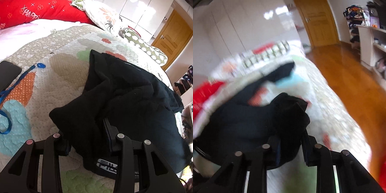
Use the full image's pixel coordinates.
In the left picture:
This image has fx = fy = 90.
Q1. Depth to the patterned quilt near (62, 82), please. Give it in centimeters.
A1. About 16.3 cm.

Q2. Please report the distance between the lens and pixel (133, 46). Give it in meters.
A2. Roughly 0.522 m from the viewpoint.

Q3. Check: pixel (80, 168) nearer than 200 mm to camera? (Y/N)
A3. Y

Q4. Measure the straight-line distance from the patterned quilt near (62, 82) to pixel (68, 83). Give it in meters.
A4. The distance is about 0.012 m.

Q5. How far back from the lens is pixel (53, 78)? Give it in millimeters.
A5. It's 161 mm away.

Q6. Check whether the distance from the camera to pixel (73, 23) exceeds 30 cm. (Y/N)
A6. Y

